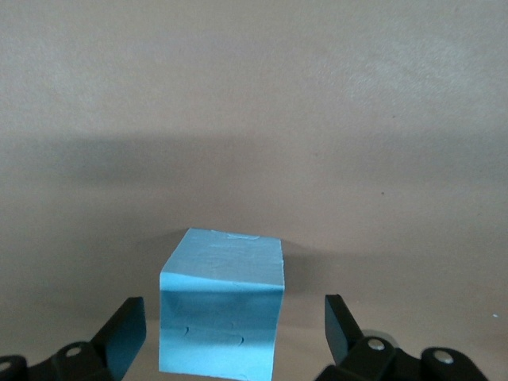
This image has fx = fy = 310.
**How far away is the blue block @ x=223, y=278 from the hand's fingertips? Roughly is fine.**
3 centimeters.

